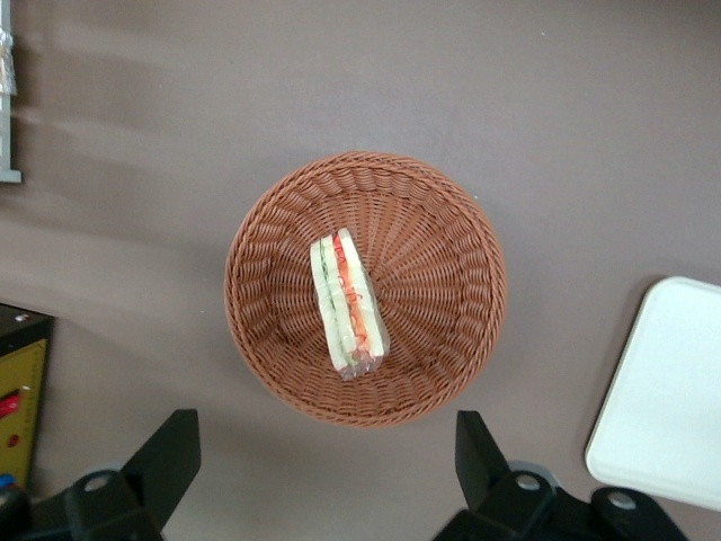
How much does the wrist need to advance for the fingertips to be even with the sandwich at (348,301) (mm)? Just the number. 254
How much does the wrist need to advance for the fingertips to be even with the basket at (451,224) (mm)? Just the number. 319
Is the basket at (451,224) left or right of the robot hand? right
